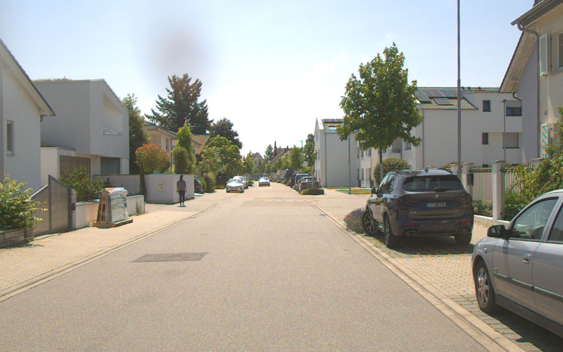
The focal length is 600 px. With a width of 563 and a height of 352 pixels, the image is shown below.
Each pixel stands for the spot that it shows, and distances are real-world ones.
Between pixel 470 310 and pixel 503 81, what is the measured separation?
35.3 metres

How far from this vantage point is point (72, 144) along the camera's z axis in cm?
3379

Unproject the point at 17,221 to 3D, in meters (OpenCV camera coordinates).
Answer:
(-6.19, 1.02, 14.10)

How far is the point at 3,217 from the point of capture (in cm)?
1414

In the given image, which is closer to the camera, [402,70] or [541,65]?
[402,70]

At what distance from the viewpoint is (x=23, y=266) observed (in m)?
11.1

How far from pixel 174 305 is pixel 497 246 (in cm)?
386

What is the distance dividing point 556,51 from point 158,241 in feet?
47.0

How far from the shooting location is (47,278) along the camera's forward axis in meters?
10.0

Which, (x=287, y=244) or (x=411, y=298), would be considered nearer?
(x=411, y=298)

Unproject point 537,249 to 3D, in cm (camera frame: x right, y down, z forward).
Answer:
(241, 66, 561)

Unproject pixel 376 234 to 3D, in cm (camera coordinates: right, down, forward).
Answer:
(260, 153, 1624)

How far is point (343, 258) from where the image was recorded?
11.8 meters

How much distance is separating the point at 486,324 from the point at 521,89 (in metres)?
35.5

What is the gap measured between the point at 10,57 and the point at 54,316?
17556mm

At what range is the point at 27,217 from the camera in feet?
46.6

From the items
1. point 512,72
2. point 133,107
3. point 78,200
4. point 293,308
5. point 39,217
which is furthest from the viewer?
point 133,107

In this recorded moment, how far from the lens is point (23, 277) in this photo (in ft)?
32.5

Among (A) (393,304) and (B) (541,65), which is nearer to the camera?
(A) (393,304)

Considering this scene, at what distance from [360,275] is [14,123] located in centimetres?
1821

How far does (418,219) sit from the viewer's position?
500 inches

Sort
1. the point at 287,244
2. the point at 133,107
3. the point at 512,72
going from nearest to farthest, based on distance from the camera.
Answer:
the point at 287,244
the point at 512,72
the point at 133,107

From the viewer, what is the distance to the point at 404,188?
42.3ft
